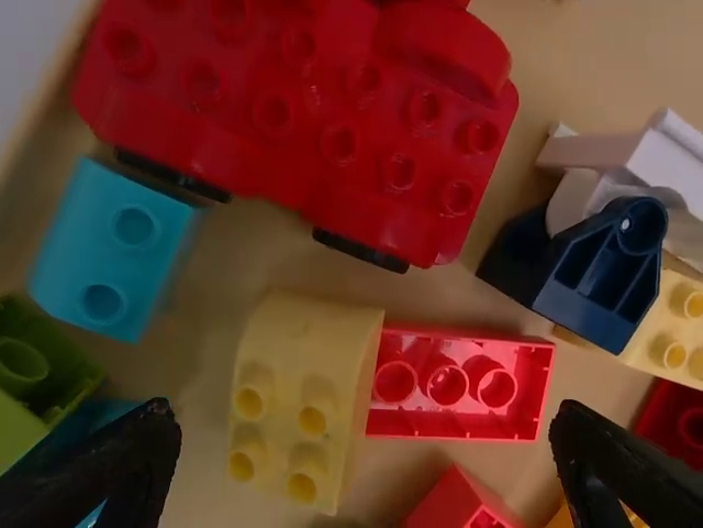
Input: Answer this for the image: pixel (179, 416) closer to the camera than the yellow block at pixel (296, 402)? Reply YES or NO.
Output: NO
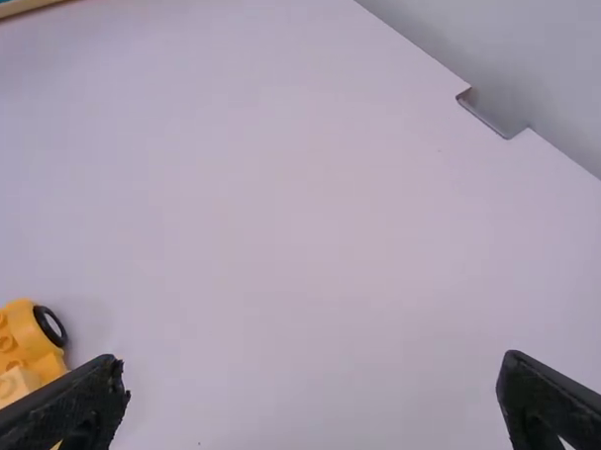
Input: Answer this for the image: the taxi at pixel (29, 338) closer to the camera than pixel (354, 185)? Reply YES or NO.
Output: YES
